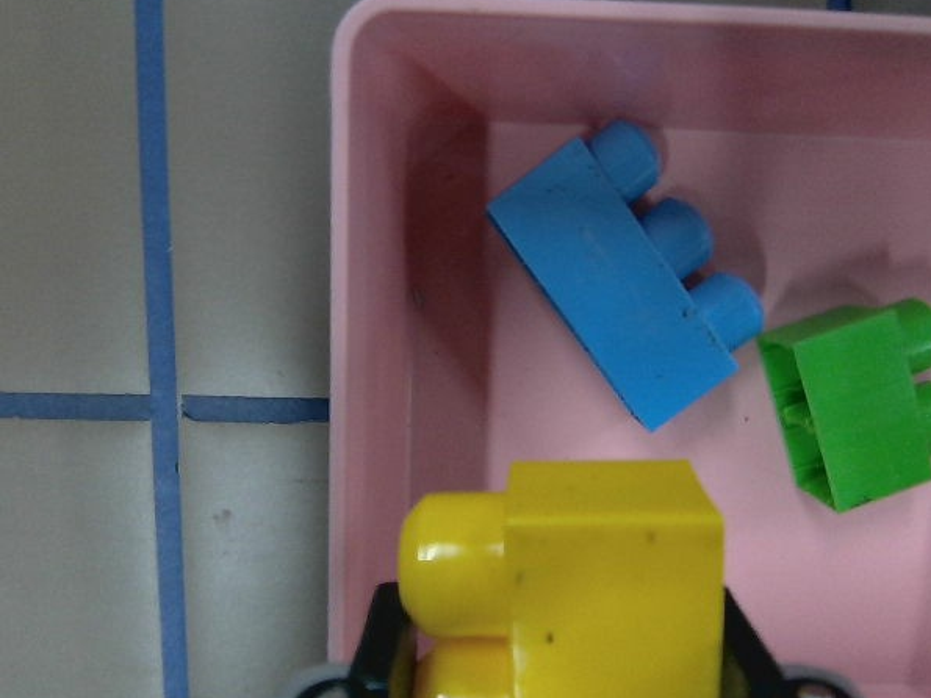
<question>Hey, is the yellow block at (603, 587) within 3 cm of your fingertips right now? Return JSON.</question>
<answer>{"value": false}</answer>
